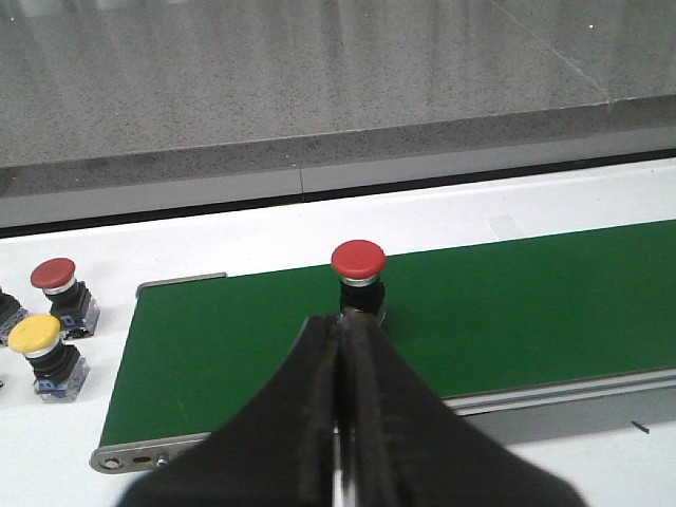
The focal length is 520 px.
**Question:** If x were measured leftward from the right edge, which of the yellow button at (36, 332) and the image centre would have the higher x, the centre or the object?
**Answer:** the object

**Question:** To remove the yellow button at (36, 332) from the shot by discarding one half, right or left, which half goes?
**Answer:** left

